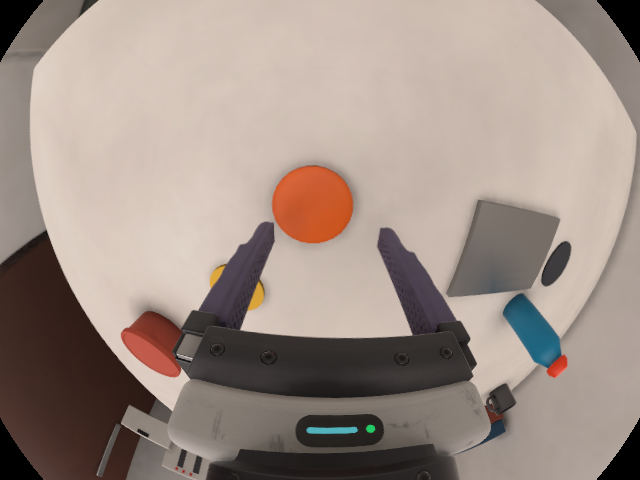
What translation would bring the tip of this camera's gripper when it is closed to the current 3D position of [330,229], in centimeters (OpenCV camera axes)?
(0.4, -0.5, 2.4)

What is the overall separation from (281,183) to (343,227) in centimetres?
6.5

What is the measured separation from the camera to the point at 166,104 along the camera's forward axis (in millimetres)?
144

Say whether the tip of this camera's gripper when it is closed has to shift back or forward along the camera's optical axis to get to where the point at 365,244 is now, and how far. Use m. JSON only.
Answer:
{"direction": "forward", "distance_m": 0.039}

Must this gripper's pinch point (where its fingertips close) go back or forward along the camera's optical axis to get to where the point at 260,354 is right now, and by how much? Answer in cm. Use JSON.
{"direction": "back", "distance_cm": 11.5}

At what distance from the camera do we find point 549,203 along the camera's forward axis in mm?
176

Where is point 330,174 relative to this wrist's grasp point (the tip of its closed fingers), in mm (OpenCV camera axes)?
(3, -48, 3)

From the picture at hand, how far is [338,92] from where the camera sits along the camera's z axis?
147 millimetres

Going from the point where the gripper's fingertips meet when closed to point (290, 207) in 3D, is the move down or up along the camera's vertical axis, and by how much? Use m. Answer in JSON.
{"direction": "up", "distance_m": 0.023}

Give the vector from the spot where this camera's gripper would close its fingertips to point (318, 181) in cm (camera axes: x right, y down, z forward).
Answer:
(-0.6, -4.3, 0.5)

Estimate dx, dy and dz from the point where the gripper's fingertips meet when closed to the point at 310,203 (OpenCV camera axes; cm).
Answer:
(-1.3, -2.6, 1.4)

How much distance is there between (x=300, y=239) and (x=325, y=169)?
0.07 metres

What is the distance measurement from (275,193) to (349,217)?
0.07m

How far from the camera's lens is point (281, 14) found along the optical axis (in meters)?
0.11

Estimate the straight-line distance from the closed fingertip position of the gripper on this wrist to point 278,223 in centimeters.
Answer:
4.9

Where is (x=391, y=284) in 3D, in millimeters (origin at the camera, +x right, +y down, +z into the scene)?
(78, 49, 229)

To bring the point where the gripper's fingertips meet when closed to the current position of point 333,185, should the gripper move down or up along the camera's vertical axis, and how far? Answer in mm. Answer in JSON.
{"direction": "up", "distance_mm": 40}

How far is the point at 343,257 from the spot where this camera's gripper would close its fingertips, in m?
0.05

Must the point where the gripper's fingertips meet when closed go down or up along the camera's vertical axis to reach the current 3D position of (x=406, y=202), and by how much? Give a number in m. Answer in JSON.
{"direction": "up", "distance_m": 0.030}

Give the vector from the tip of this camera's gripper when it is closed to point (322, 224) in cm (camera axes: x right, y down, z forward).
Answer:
(-0.3, -0.9, 2.2)
